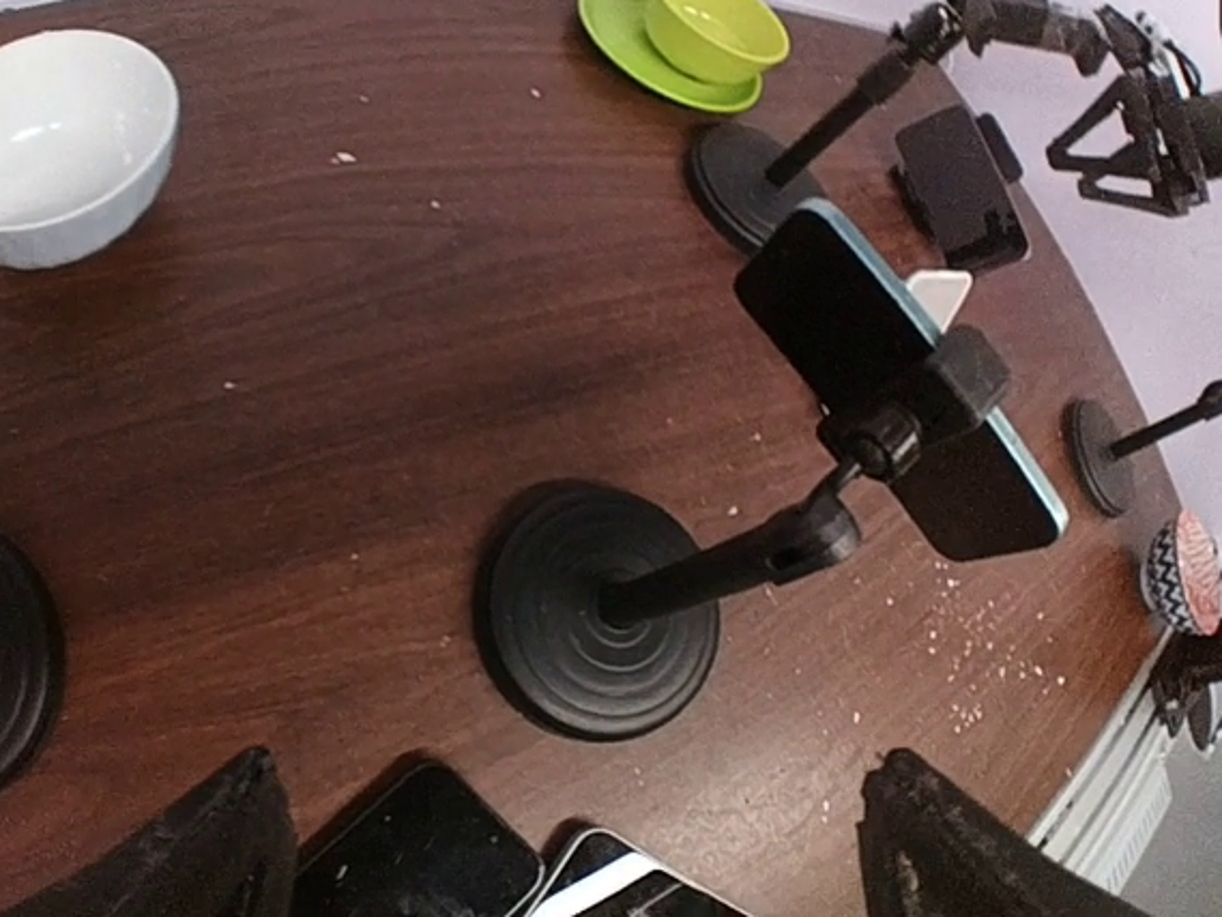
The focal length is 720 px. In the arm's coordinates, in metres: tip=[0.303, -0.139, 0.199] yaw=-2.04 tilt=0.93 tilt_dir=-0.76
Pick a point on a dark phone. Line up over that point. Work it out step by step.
Dark phone: pixel (821, 290)
Going straight down, the gripper lands at: (397, 763)
Error right in the image ≈ 0.107 m
Error up in the image ≈ 0.152 m
Image right, in the arm's axes = (cos(yaw), sin(yaw)) = (cos(-2.04), sin(-2.04)) = (-0.452, -0.892)
Image up, in the arm's axes = (-sin(yaw), cos(yaw)) = (0.892, -0.452)
Move = error right × image right + error up × image up = 0.107 × (-0.452, -0.892) + 0.152 × (0.892, -0.452) = (0.087, -0.164) m
New position = tip + move = (0.303, -0.139) + (0.087, -0.164) = (0.390, -0.303) m
Distance to move = √(0.087² + (-0.164)²) = 0.186 m
Lined up already (within 0.02 m)? 0.186 ≥ 0.02, so no
